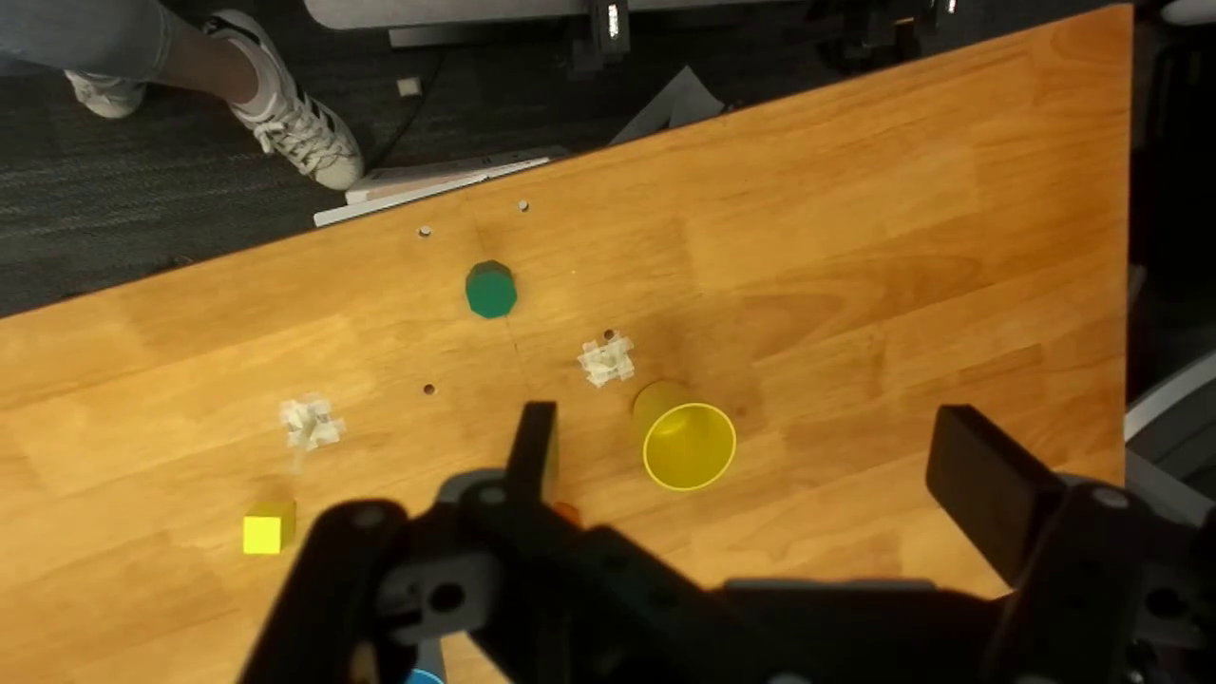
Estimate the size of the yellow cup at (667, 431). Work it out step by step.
True size: about 9.1 cm
Endpoints: (633, 409), (724, 469)
Size in pixels = sqrt((724 - 633)^2 + (469 - 409)^2) = 109 px
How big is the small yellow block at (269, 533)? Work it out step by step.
True size: about 4.3 cm
Endpoints: (269, 502), (269, 554)
Size in pixels = 554 - 502 = 52 px
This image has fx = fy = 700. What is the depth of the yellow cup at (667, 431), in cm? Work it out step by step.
Depth = focal length * true size / size in pixels = 700 * 9.1 / 109 = 58.4 cm
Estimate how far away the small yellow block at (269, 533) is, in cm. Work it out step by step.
Depth = focal length * true size / size in pixels = 700 * 4.3 / 52 = 57.9 cm
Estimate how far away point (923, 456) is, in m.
0.71
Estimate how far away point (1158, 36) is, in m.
1.28
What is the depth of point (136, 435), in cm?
55.4
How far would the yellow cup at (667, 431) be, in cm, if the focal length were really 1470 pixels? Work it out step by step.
Depth = focal length * true size / size in pixels = 1470 * 9.1 / 109 = 122.7 cm
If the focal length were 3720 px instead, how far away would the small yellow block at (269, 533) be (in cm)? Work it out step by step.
Depth = focal length * true size / size in pixels = 3720 * 4.3 / 52 = 307.6 cm
